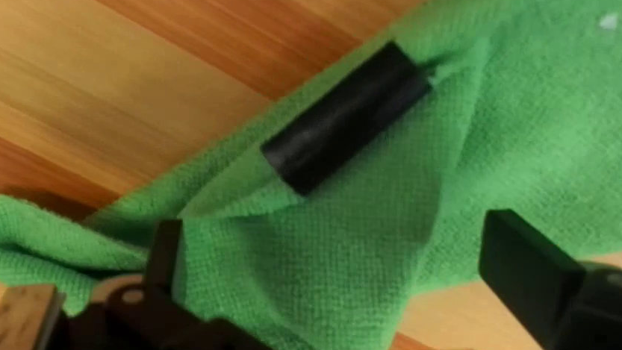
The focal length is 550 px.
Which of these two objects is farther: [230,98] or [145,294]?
[230,98]

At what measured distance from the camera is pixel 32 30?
0.180m

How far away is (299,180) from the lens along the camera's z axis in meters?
0.177

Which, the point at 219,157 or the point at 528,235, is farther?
the point at 219,157

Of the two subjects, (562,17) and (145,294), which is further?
(562,17)

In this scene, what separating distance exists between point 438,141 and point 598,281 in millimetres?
68

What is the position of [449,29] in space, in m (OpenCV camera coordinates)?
(0.042, -0.044, 0.172)

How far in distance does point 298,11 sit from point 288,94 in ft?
0.091

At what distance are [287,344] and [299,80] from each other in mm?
91

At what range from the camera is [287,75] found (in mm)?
194

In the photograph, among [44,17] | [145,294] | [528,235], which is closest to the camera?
[145,294]

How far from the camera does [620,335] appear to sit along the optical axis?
98 millimetres

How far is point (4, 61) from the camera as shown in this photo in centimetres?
18.3

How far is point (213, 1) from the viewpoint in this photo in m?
0.181

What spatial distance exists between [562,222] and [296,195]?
96mm

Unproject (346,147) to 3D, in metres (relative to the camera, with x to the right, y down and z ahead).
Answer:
(0.011, -0.009, 0.176)

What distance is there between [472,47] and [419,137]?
0.104 feet

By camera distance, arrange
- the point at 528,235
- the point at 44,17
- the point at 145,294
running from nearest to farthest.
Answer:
the point at 145,294
the point at 528,235
the point at 44,17

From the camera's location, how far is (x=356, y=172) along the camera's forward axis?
184 millimetres

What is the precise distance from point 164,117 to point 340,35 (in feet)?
0.227

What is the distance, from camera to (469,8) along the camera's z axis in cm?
17.2

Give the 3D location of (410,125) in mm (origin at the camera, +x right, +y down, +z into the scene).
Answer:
(32, -16, 181)

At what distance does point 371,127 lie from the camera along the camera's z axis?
6.87 inches
